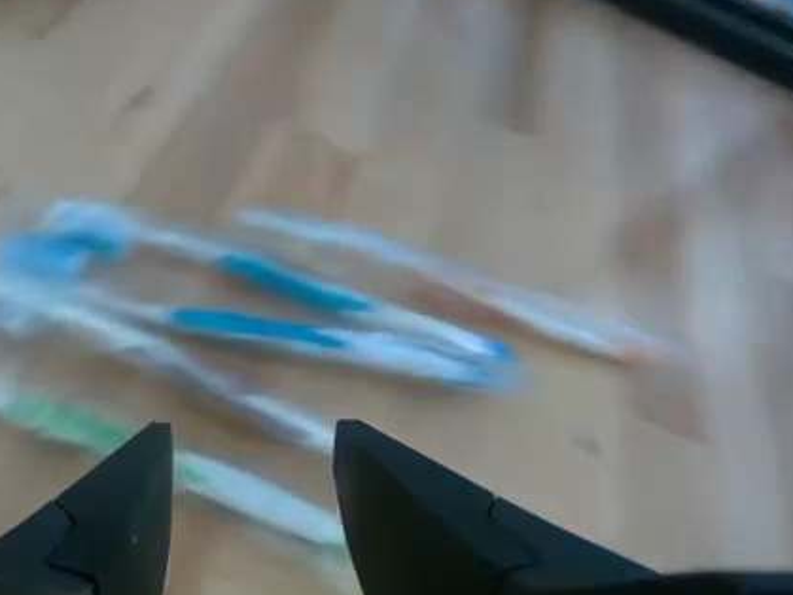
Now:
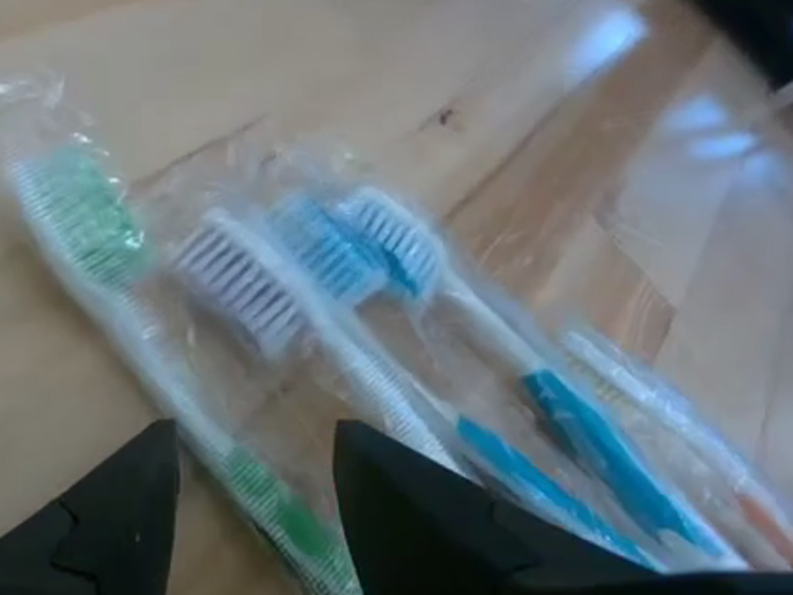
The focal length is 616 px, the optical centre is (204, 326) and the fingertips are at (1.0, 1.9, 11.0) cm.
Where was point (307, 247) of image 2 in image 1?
[24, 258]
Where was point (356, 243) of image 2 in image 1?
[60, 244]
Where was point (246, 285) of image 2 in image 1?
out of view
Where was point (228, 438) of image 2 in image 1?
[6, 393]
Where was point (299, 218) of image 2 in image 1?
[12, 248]
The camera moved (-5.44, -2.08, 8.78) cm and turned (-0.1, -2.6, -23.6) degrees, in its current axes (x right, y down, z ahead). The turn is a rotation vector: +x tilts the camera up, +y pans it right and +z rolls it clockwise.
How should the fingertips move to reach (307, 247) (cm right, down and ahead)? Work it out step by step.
Match in image 1: (24, 258)
Lens distortion: small
Corrected for the turn = (24, 258) rotated by (0.1, 2.6, 23.6) degrees = (95, 198)
Parallax in x = 95 − 307 = -212 px
Pixels from centre = 95 − 204 = -109 px
Depth = (focal length × move right − pixels from centre × move ahead) ÷ parallax = (616 × (-5.44) − (-109) × 8.78) ÷ (-212) = (-3351.04 − (-957.02)) ÷ (-212) = -2394.02 ÷ (-212) = 11.3 cm
Right of the camera = (x − centre x) × depth ÷ focal length = (307 − 204) × 11.3 ÷ 616 = 1.9 cm
Down from the camera = (y − centre y) × depth ÷ focal length = (247 − 326) × 11.3 ÷ 616 = -1.4 cm
Offset = (right, down, depth) − fingertips = (1.9, -1.4, 11.3) − (1.0, 1.9, 11.0) = (0.9, -3.3, 0.3) cm
Is that point where the fingertips would close? no
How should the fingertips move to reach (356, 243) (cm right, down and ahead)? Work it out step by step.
Match in image 1: (60, 244)
Lens distortion: small
Corrected for the turn = (60, 244) rotated by (0.1, 2.6, 23.6) degrees = (133, 199)
Parallax in x = 133 − 356 = -223 px
Pixels from centre = 133 − 204 = -71 px
Depth = (focal length × move right − pixels from centre × move ahead) ÷ parallax = (616 × (-5.44) − (-71) × 8.78) ÷ (-223) = (-3351.04 − (-623.38)) ÷ (-223) = -2727.66 ÷ (-223) = 12.2 cm
Right of the camera = (x − centre x) × depth ÷ focal length = (356 − 204) × 12.2 ÷ 616 = 3.0 cm
Down from the camera = (y − centre y) × depth ÷ focal length = (243 − 326) × 12.2 ÷ 616 = -1.6 cm
Offset = (right, down, depth) − fingertips = (3.0, -1.6, 12.2) − (1.0, 1.9, 11.0) = (2.0, -3.5, 1.2) cm
Is that point where the fingertips would close? no
